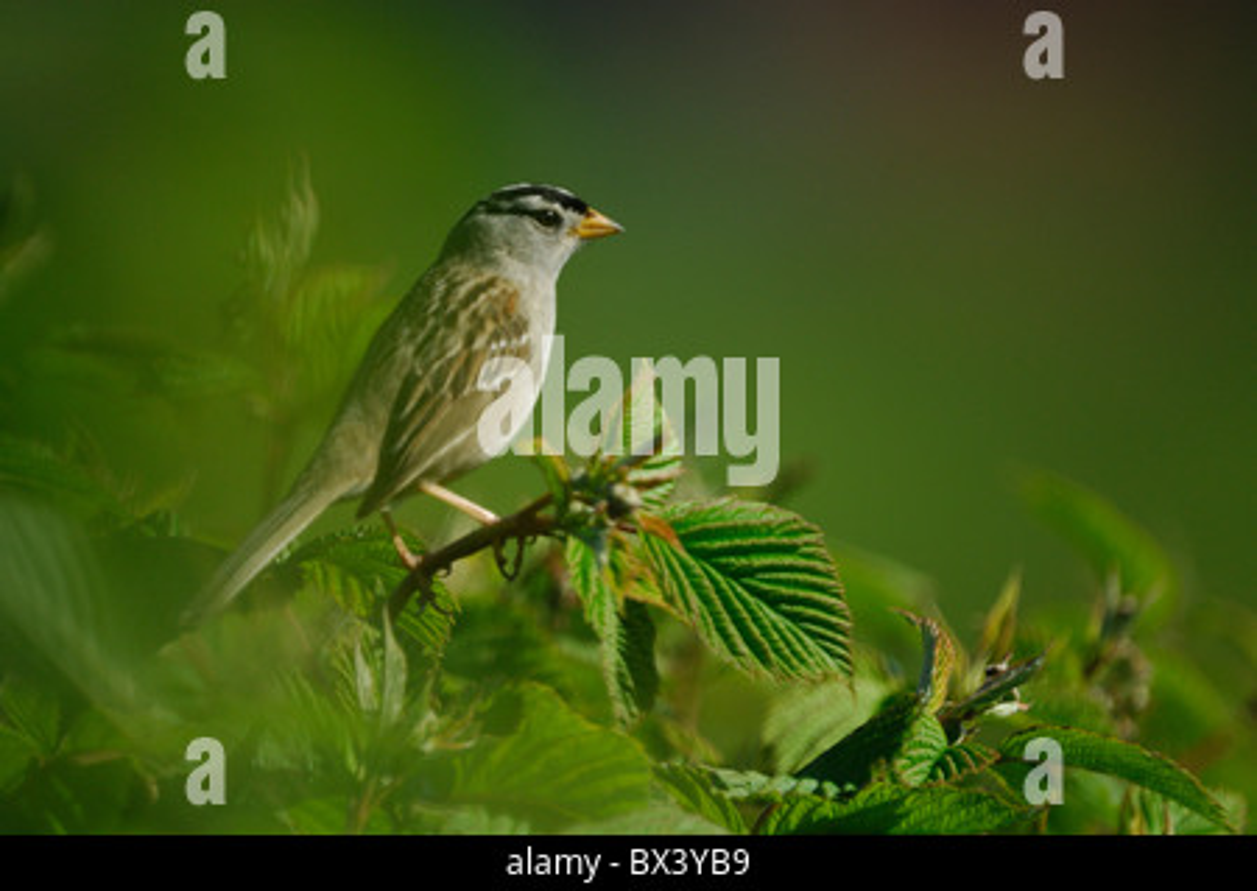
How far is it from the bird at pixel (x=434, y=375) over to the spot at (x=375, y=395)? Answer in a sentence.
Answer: Measured point to point, the bird at pixel (x=434, y=375) and the spot at (x=375, y=395) are 0.019 m apart.
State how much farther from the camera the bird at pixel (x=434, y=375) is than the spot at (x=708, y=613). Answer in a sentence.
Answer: How much farther the bird at pixel (x=434, y=375) is than the spot at (x=708, y=613) from the camera: 0.209 m.
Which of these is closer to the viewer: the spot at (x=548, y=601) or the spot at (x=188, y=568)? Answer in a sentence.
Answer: Between the spot at (x=548, y=601) and the spot at (x=188, y=568), the lens is nearest to the spot at (x=188, y=568).
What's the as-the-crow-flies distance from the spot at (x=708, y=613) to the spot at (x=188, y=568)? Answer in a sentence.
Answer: The 3D distance between the spot at (x=708, y=613) and the spot at (x=188, y=568) comes to 0.077 m.
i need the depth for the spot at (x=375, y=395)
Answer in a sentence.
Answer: The camera sees the spot at (x=375, y=395) at a depth of 0.496 m.
